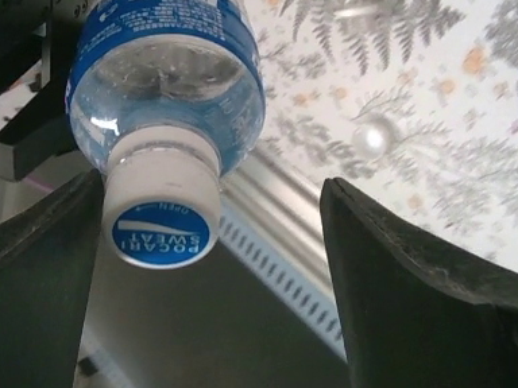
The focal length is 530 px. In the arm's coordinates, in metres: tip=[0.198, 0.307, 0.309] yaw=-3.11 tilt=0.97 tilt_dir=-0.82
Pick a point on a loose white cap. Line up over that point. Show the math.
Loose white cap: pixel (372, 139)
Where the gripper would land: (210, 184)
Gap right in the image ≈ -0.103 m (measured in the arm's xy plane; from this camera angle, the point appears right of the landing spot)
Gap up in the image ≈ -0.057 m (measured in the arm's xy plane; from this camera angle, the point appears above the landing spot)
Image right, in the arm's axes = (cos(yaw), sin(yaw)) = (cos(-3.11), sin(-3.11)) = (-1.000, -0.032)
Image up, in the arm's axes = (-sin(yaw), cos(yaw)) = (0.032, -1.000)
Move = gap right × image right + gap up × image up = -0.103 × (-1.000, -0.032) + (-0.057) × (0.032, -1.000) = (0.101, 0.060) m
Target = tip + move = (0.198, 0.307) + (0.101, 0.060) = (0.299, 0.367) m
Length of the move = √(0.101² + 0.060²) = 0.117 m
Lined up to begin with (within 0.02 m)? 0.117 ≥ 0.02, so no
